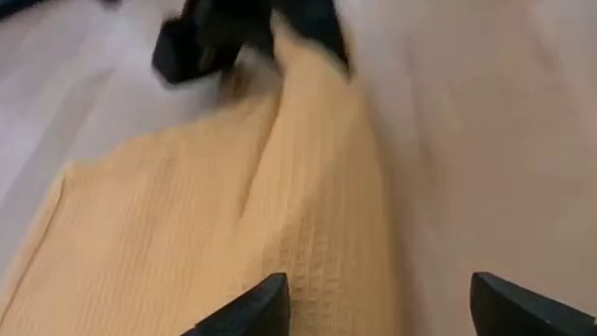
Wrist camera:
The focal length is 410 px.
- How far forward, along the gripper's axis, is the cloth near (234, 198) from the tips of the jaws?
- about 11.1 cm
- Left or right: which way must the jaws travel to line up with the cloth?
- left
